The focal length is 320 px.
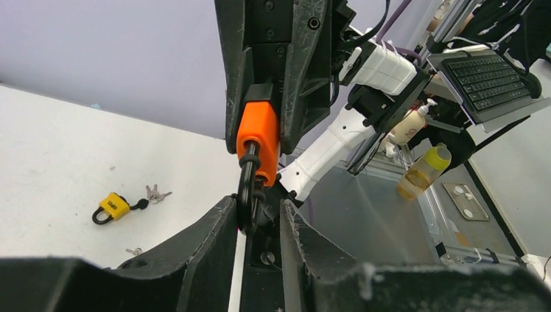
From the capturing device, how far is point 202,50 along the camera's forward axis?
754 mm

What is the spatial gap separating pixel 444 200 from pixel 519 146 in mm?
670

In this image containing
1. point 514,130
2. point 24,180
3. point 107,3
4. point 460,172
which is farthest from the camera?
point 460,172

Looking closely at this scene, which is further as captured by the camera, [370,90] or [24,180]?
[24,180]

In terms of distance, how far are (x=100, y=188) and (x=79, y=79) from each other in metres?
0.333

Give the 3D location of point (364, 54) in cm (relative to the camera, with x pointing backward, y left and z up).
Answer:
(-39.0, -10.7, 12.1)

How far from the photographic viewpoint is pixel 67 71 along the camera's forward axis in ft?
2.596

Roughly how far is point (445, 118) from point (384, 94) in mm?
1012

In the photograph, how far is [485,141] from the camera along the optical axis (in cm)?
168.1

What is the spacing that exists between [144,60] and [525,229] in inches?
102.62

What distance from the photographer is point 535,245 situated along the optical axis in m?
2.116

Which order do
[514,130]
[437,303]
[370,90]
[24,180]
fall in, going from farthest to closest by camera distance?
[514,130], [24,180], [370,90], [437,303]

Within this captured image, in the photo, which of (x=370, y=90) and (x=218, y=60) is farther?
(x=218, y=60)

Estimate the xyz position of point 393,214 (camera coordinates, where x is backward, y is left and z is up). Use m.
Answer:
(-0.878, -0.325, -0.161)

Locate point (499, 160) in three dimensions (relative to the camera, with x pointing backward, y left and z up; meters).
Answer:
(-2.498, -1.748, -0.035)

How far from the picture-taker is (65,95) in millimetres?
836

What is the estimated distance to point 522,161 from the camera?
2321mm

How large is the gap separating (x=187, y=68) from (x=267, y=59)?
2.023 feet

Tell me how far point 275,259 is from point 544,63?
2.657 m

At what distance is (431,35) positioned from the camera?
0.704 metres

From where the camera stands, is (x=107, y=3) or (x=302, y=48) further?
(x=107, y=3)

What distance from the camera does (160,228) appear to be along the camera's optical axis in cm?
63.3

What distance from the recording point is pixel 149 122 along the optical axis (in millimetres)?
834
